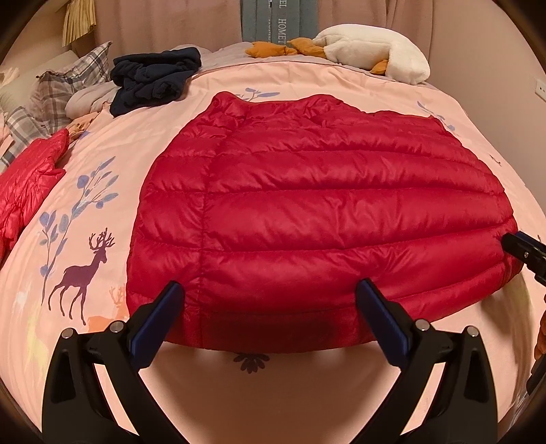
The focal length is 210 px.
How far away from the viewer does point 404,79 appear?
52.6 cm

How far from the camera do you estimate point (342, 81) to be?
1.650 ft

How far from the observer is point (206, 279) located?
10.5 cm

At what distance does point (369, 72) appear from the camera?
22.48 inches

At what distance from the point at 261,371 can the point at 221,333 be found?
4.2 centimetres

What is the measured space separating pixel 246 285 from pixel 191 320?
0.136 feet

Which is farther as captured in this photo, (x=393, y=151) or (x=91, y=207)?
(x=91, y=207)

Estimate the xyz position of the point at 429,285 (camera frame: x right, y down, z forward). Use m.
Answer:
(0.103, 0.041, 0.105)

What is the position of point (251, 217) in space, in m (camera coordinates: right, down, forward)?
(-0.011, -0.003, 0.112)

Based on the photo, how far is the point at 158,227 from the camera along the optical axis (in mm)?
114

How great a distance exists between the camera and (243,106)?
0.23 metres

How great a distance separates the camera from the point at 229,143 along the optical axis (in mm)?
155

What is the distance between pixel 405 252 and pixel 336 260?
0.04 meters

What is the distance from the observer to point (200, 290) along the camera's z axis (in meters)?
0.10

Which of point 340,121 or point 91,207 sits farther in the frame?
point 91,207

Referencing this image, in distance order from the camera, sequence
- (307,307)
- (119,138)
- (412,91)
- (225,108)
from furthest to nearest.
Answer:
(412,91) → (119,138) → (225,108) → (307,307)
